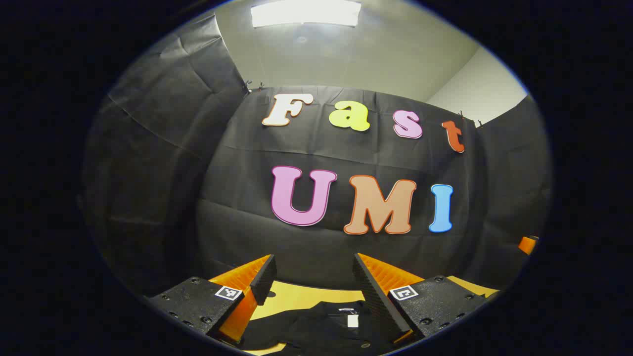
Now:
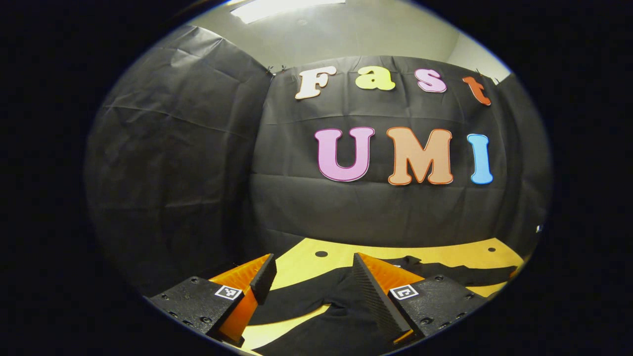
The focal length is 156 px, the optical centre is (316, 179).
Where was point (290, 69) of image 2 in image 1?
[267, 89]
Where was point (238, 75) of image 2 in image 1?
[212, 84]
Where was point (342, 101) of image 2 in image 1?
[310, 137]
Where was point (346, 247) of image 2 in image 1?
[294, 290]
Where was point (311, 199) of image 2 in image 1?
[257, 239]
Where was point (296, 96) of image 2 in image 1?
[264, 121]
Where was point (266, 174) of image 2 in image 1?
[215, 203]
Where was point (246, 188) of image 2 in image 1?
[191, 213]
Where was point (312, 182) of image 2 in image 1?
[263, 221]
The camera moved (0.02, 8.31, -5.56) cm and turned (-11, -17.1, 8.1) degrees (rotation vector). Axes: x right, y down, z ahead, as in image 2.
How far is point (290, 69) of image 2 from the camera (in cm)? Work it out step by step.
Same point in image 1: (267, 89)
Lens distortion: too large to triangulate
Depth ≈ 95.4 cm
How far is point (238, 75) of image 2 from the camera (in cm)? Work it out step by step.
Same point in image 1: (212, 84)
Lens distortion: too large to triangulate
Depth ≈ 66.9 cm
